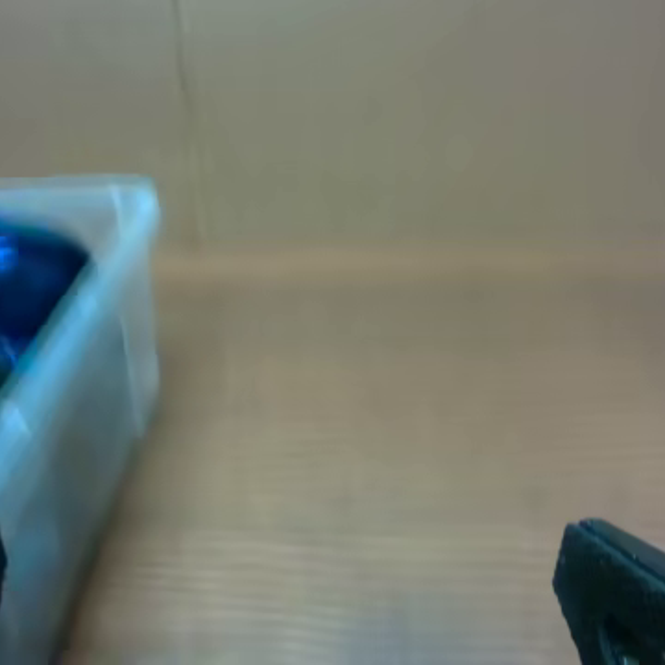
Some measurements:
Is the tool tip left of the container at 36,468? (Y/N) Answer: N.
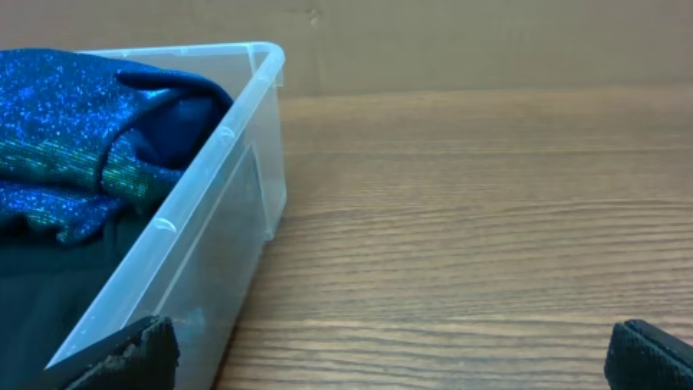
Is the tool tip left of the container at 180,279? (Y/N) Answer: N.
